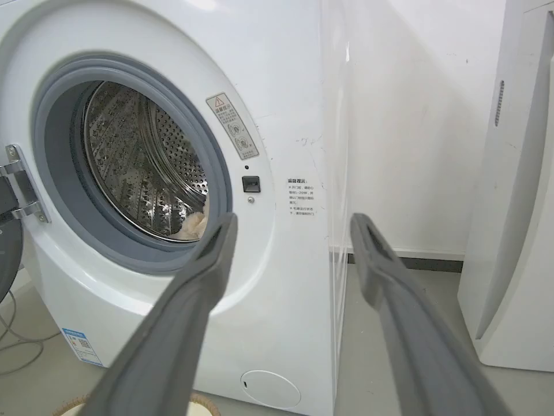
How far is the spot at pixel (302,235) from me, looking through this camera? Round it. Answer in a sentence. -> The photo places the spot at pixel (302,235) at a depth of 35 centimeters.
Is the spot at pixel (295,99) nearer than 50 centimeters to the camera or not? (yes/no) -> yes
Compute the depth of the spot at pixel (410,320) in camera coordinates. Round it. Answer in a sentence. -> The camera sees the spot at pixel (410,320) at a depth of 7 centimeters.
What distance is the spot at pixel (540,394) from the camera at? Round it. Answer in a sentence. -> From the viewpoint of this photo, the spot at pixel (540,394) is 52 centimeters away.
What depth does the camera see the spot at pixel (553,101) at? Round it. Answer in a sentence. -> The camera is separated from the spot at pixel (553,101) by 35 centimeters.
What's the depth to the spot at pixel (314,147)? Round it. Answer in a sentence. -> The camera is separated from the spot at pixel (314,147) by 30 centimeters.
